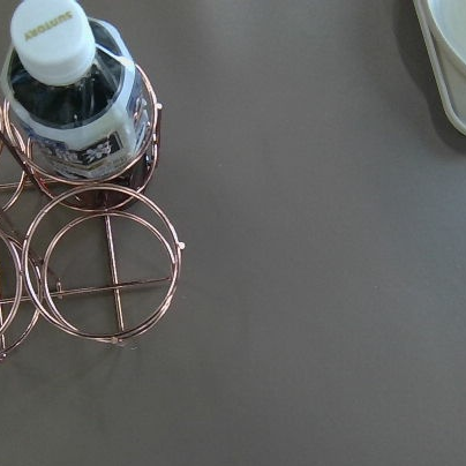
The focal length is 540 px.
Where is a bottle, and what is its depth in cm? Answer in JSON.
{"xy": [70, 77], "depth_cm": 21.5}
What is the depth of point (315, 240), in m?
0.42
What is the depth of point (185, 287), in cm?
41.0
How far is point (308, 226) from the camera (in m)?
0.42
